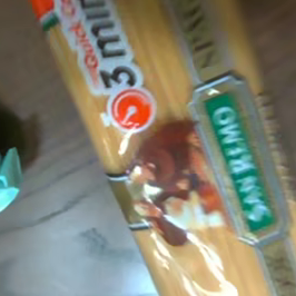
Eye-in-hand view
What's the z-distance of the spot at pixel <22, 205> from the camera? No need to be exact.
206 mm
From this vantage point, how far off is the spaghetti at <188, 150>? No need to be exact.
162 mm
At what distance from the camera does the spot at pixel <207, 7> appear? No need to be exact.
151 mm
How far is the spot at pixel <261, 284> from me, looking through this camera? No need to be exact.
179 mm
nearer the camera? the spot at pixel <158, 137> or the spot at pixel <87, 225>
the spot at pixel <158, 137>
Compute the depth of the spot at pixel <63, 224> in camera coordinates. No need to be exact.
208 mm
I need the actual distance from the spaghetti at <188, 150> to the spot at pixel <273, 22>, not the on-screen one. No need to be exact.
77 mm
